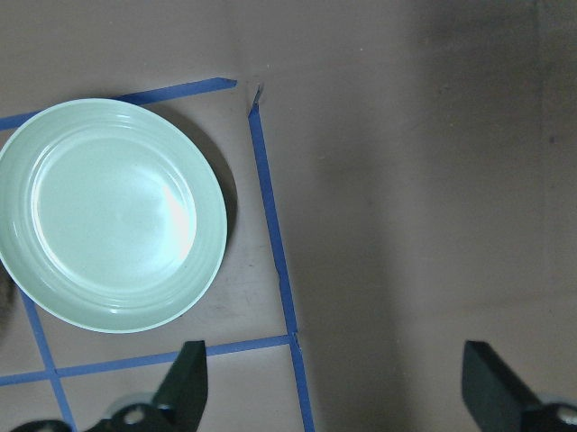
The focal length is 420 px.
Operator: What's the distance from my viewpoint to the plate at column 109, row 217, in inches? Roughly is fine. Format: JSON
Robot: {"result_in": 14}
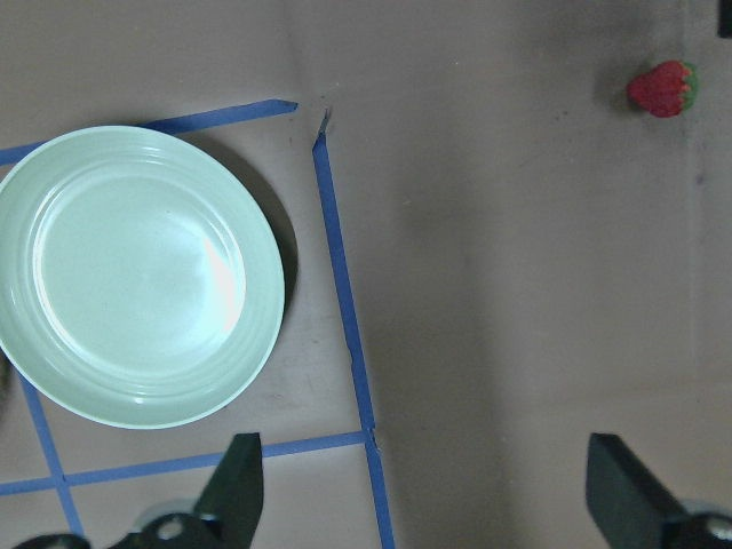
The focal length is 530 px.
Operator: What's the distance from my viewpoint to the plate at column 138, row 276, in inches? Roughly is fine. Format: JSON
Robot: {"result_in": 14}
